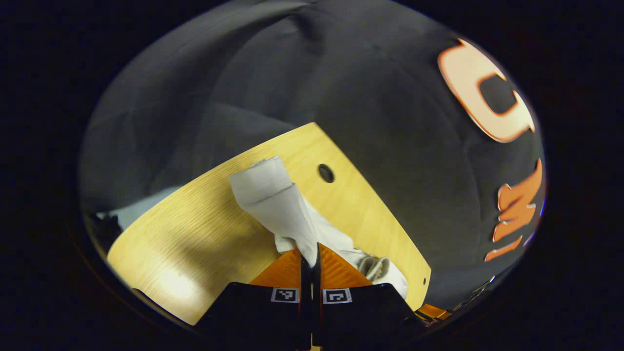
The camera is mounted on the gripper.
So how much further back is the point at column 325, row 135 than the point at column 409, row 108, then? Measure in inches.
=> Close to 7.6in.
Answer this for the image: the point at column 337, row 248 closer to the camera than the point at column 224, row 217? (Y/N)
=> N
Which object lies further away from the lens, the point at column 203, row 183 or the point at column 280, row 151?
=> The point at column 280, row 151, by depth.
Find the distance between the point at column 361, row 265 and the camera. Measure in inches.
=> Estimated at 10.2in.
